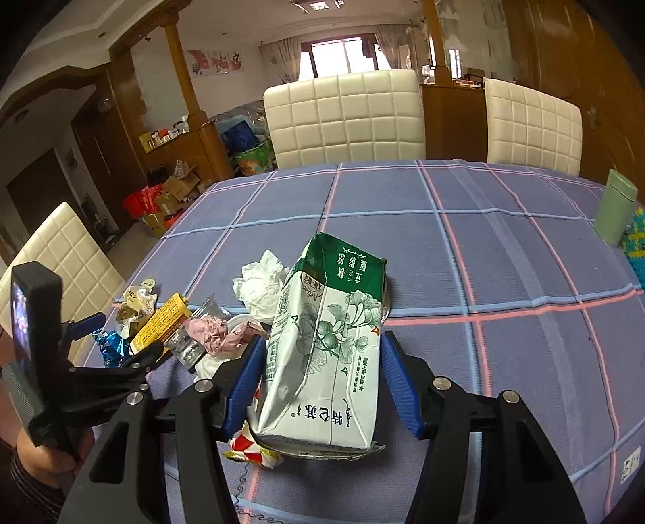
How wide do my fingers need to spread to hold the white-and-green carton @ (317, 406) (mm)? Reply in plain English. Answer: The true width of the white-and-green carton @ (317, 406) is 50 mm.
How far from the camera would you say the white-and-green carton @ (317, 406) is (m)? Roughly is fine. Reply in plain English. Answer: Seen from the camera, the white-and-green carton @ (317, 406) lies at a depth of 0.09 m.
